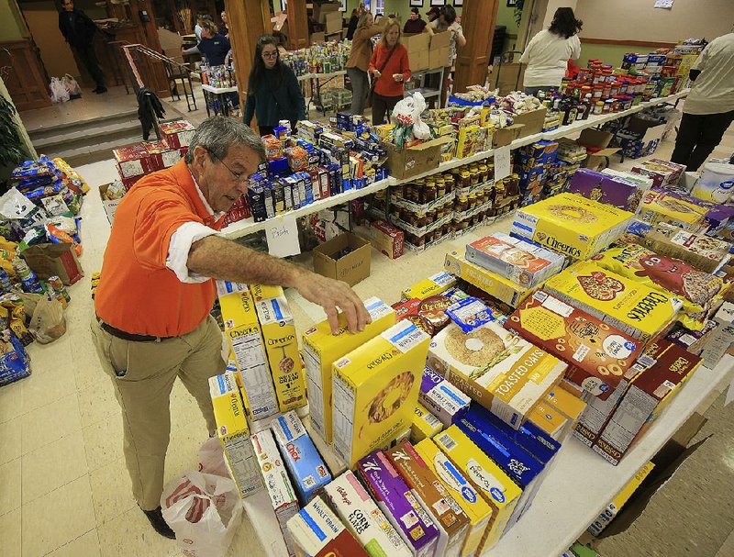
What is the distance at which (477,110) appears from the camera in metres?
4.11

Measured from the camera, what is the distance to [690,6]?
948cm

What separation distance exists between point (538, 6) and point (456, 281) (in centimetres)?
1345

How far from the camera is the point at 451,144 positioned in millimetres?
3826

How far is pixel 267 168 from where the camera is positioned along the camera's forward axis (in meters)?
3.05

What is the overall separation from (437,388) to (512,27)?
14.6m

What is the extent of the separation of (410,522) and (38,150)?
319 inches

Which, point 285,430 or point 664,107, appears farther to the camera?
point 664,107

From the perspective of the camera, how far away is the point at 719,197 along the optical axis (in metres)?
2.77

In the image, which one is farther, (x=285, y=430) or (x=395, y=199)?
(x=395, y=199)

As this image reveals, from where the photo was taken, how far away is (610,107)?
5180mm

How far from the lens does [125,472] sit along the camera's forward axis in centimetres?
230

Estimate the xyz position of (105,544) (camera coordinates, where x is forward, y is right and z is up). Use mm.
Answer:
(2000, -1345, -1371)

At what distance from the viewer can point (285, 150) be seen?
318 centimetres

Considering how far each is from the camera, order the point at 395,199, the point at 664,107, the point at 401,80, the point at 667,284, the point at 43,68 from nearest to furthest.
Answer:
the point at 667,284 < the point at 395,199 < the point at 401,80 < the point at 664,107 < the point at 43,68

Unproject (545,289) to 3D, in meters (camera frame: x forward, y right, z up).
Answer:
(1.68, 0.77, -0.05)

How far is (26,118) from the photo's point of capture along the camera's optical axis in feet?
23.9

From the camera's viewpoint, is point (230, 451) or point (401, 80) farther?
point (401, 80)

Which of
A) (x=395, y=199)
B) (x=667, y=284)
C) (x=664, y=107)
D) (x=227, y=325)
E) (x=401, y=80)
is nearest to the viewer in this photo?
(x=227, y=325)

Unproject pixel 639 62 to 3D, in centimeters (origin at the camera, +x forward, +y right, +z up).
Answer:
(612, 430, 340)

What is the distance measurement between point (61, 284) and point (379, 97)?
16.2 ft

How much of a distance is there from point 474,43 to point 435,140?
4.76 m

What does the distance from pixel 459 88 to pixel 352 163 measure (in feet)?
18.8
